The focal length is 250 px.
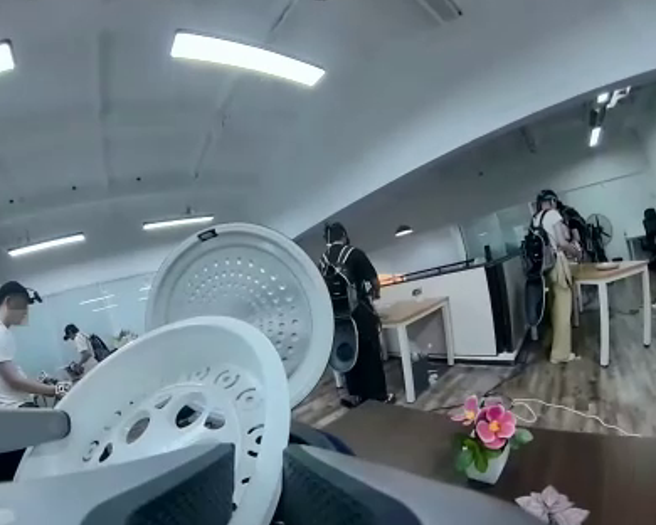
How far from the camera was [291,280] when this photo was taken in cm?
31.4

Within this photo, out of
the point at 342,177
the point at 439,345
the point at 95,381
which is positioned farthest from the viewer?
the point at 342,177

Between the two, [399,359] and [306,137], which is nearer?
[399,359]

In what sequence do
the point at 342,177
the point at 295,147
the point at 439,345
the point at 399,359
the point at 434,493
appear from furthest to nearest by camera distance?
the point at 295,147, the point at 342,177, the point at 399,359, the point at 439,345, the point at 434,493

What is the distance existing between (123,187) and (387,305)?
4.505 meters

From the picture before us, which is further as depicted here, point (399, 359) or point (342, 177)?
point (342, 177)

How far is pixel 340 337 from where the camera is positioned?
2064 millimetres

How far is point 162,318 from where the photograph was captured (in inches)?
12.05

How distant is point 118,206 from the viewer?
3.795 metres

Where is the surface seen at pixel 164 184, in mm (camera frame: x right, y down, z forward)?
(-2791, -1533, 3948)

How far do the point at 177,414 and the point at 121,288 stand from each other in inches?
222.53

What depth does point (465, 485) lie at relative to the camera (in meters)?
0.308

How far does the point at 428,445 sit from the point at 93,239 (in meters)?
6.019

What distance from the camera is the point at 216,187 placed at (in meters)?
4.697

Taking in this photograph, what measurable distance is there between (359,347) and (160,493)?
207.8 cm

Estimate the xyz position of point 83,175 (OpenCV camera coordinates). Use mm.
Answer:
(-3544, -1580, 2784)

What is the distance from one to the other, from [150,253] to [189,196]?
4.889 ft

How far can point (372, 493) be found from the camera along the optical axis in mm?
60

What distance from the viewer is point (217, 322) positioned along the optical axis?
138 millimetres

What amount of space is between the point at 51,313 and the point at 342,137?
5.844m

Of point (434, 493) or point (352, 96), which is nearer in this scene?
point (434, 493)

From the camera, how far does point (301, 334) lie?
301mm

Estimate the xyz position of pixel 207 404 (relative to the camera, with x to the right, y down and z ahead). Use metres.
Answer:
(-0.069, 0.083, 0.123)
